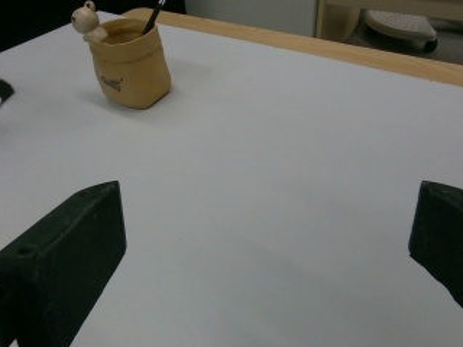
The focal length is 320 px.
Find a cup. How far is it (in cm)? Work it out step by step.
Position in the image: (130, 65)
Endpoints: (119, 19), (141, 109)
Size in the image = √((141 − 119)² + (109 − 19)²) = 93 px
True size ≈ 10.3 cm
Depth = focal length × true size ÷ size in the image = 320 × 10.3 ÷ 93 = 35.4 cm
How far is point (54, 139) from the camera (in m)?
0.332
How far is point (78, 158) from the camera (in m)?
0.307
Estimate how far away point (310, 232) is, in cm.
22.8
